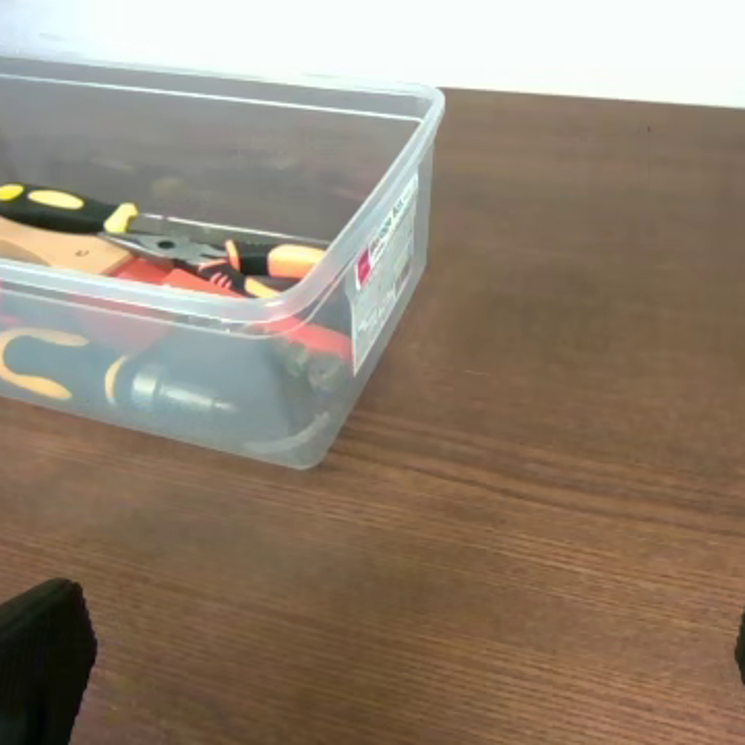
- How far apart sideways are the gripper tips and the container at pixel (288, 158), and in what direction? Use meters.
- left by 0.073 m
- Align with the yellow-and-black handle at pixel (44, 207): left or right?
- left
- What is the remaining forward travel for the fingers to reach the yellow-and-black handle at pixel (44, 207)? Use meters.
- 0.338 m
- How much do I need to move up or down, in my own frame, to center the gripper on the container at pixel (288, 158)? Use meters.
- up by 0.023 m
